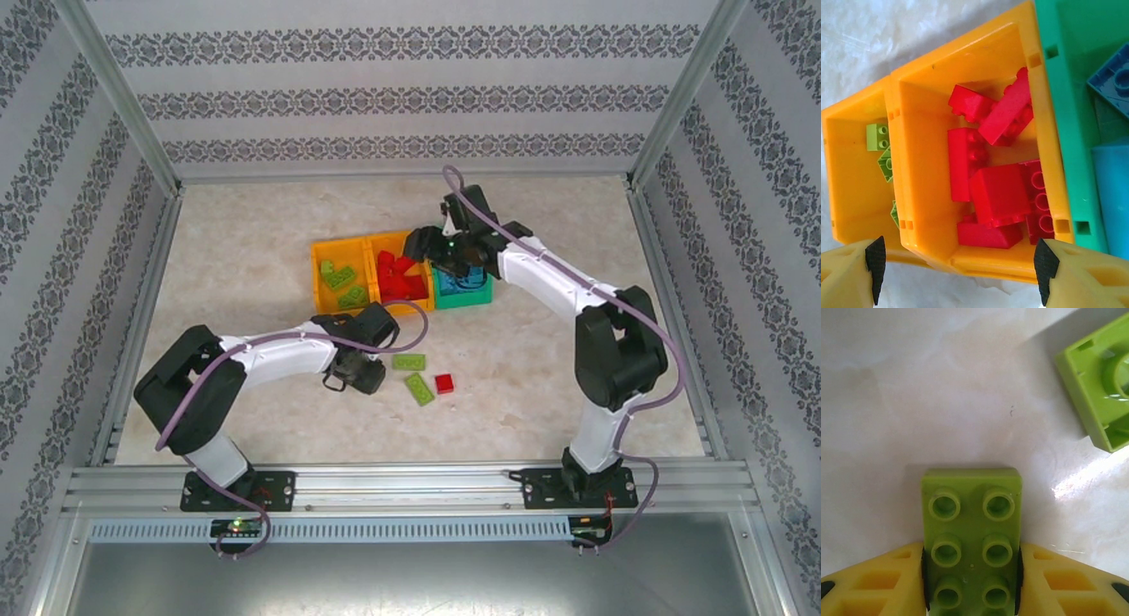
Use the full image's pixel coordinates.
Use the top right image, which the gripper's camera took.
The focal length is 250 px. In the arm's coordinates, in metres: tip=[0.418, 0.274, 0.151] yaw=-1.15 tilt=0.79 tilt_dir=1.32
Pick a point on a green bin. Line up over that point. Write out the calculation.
Green bin: pixel (1054, 96)
Where the gripper would land: (1064, 202)
Offset right in the picture ~ 0.018 m, after correcting for the viewing angle (in raw pixels, the point is left of the landing spot)
Offset up in the picture ~ 0.067 m
Picture right, in the arm's axes = (cos(yaw), sin(yaw)) = (cos(-1.15), sin(-1.15)) = (0.408, -0.913)
Picture up, in the arm's axes = (-sin(yaw), cos(yaw)) = (0.913, 0.408)
Move = offset right * picture right + offset up * picture up = 0.018 * (0.408, -0.913) + 0.067 * (0.913, 0.408) = (0.069, 0.011) m
Target = tip + move = (0.418, 0.274) + (0.069, 0.011) = (0.487, 0.285) m
Distance to move = sqrt(0.069**2 + 0.011**2) = 0.070 m
Already lined up (within 0.02 m)? 0.070 >= 0.02, so no
